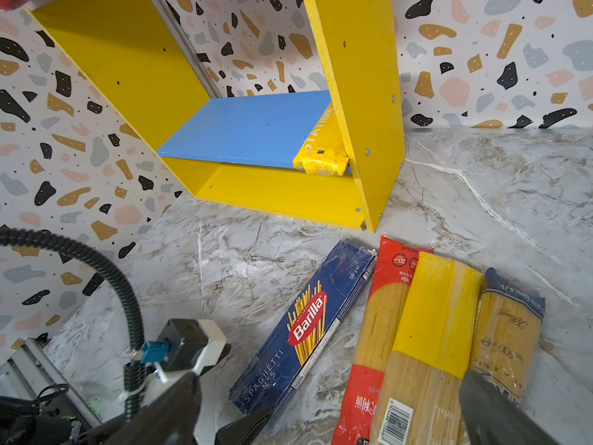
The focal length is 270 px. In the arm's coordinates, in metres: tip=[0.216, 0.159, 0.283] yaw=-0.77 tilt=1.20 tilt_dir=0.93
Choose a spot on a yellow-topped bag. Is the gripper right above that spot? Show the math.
Yellow-topped bag: pixel (322, 156)
Spot straight below the gripper: (398, 442)
Error right in the picture ~ -0.037 m
Error up in the picture ~ 0.275 m
Picture right, in the arm's axes = (cos(yaw), sin(yaw)) = (cos(-0.77), sin(-0.77)) = (0.718, -0.696)
Picture up, in the arm's axes = (-sin(yaw), cos(yaw)) = (0.696, 0.718)
Move = error right * picture right + error up * picture up = -0.037 * (0.718, -0.696) + 0.275 * (0.696, 0.718) = (0.165, 0.223) m
Goal = tip + move = (0.216, 0.159) + (0.165, 0.223) = (0.381, 0.382) m
Length of the move = sqrt(0.165**2 + 0.223**2) = 0.277 m
Lined up (within 0.02 m)? 0.277 >= 0.02, so no
